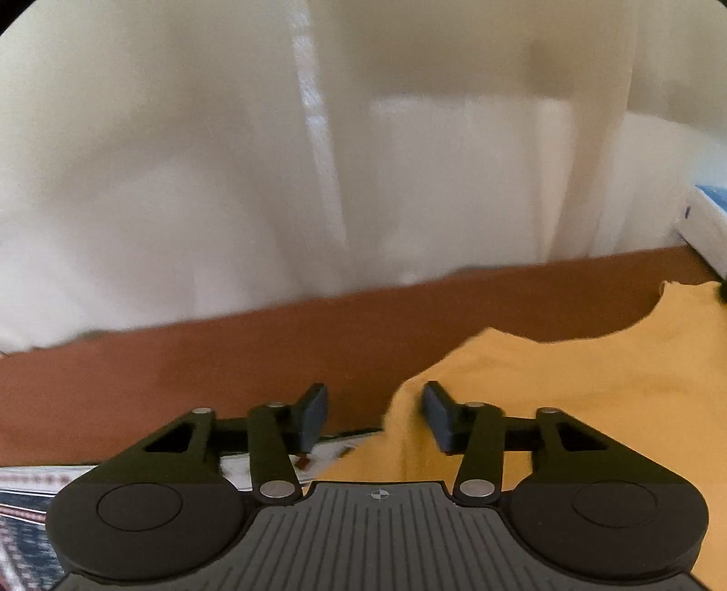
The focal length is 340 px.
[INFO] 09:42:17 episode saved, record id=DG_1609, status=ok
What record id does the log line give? DG_1609
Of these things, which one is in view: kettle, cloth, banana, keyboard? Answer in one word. Cloth
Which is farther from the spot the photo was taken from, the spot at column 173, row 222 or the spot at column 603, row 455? spot at column 173, row 222
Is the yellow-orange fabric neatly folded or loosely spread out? Loosely spread out
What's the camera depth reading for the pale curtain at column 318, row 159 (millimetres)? 165
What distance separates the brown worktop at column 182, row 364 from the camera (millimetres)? 201
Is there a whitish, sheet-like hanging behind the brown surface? Yes, a whitish hanging sheet fills the background.
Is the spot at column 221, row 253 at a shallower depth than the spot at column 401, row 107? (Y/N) N.
